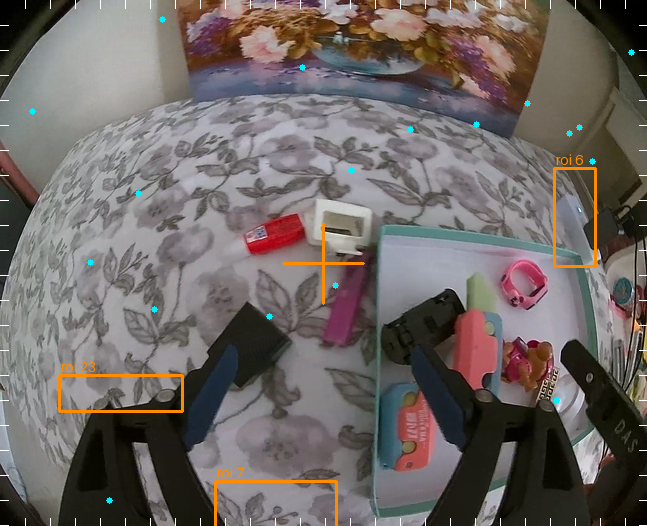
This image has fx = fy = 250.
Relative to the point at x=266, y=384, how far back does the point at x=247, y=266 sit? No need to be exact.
36 mm behind.
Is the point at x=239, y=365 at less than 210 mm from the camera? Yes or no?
yes
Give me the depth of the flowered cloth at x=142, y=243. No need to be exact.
Maybe 225 mm.
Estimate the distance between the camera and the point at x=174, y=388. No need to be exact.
Around 173 mm.
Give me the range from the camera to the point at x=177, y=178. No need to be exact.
Estimated at 257 mm.
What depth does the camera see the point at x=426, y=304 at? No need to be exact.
Around 175 mm.
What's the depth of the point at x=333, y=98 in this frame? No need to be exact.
I'd say 318 mm.
